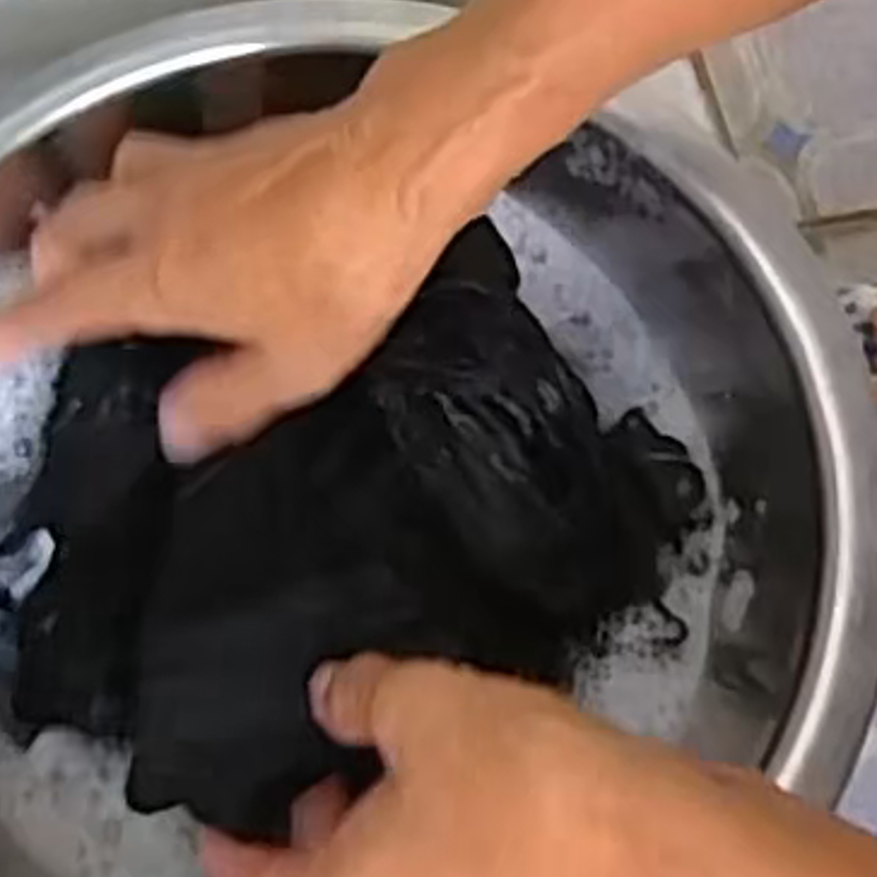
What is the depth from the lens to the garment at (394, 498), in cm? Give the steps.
Edges: (27, 741), (643, 413)
Physical size parallel to the image plane: about 21.7 cm
Size in the image = sqrt((643 - 27)^2 + (741 - 413)^2) = 698 px
Focal length: about 1450 px
Distance = focal length * physical size / size in the image = 1450 * 21.7 / 698 = 45.1 cm
